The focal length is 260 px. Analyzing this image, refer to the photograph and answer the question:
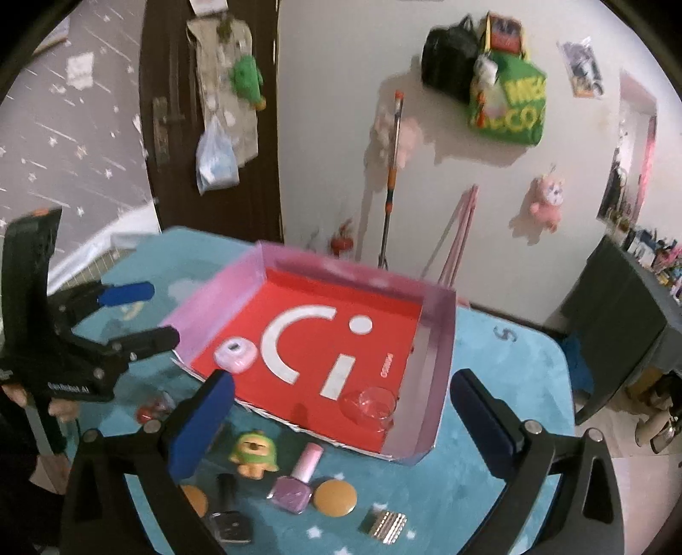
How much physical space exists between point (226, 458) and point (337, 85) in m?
1.407

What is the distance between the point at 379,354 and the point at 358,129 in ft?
3.815

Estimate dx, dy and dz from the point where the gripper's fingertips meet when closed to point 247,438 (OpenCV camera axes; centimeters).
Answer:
(-9.1, 9.9, 8.2)

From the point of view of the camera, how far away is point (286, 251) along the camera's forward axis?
15.85 inches

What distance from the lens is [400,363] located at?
317 millimetres

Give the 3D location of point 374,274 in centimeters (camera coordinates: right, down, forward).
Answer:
(4.7, -3.0, 36.7)

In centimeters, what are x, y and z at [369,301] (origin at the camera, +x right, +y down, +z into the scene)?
(4.1, 0.7, 38.3)

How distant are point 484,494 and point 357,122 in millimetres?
1365

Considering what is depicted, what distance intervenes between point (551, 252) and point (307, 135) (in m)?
1.418

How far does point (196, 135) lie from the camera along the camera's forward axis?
0.780 metres

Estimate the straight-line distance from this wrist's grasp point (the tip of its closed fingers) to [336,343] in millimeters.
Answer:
218

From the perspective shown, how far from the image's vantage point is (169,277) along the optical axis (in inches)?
17.66

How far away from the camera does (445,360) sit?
267 mm

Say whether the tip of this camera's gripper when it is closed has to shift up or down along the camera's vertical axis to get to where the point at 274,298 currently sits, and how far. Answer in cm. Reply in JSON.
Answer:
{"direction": "up", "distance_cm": 3.3}

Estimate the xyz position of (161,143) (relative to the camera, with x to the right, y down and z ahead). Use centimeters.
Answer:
(-64.8, -55.1, 65.3)

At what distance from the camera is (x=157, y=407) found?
0.227 m

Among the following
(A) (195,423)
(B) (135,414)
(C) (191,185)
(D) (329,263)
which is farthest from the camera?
(C) (191,185)

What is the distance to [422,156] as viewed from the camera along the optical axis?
104.7cm

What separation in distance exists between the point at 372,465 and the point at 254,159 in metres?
1.369

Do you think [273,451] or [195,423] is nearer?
[195,423]

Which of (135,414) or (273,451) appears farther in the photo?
(135,414)

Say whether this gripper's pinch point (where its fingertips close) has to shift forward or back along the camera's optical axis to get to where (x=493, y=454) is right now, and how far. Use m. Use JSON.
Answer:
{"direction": "back", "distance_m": 0.065}

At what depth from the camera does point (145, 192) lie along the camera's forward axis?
636 millimetres

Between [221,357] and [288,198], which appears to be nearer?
[221,357]

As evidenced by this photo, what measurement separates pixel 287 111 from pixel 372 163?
0.564m

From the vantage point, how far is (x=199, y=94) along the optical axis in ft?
2.247

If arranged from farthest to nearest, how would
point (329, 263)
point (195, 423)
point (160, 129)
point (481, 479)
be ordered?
point (160, 129)
point (329, 263)
point (481, 479)
point (195, 423)
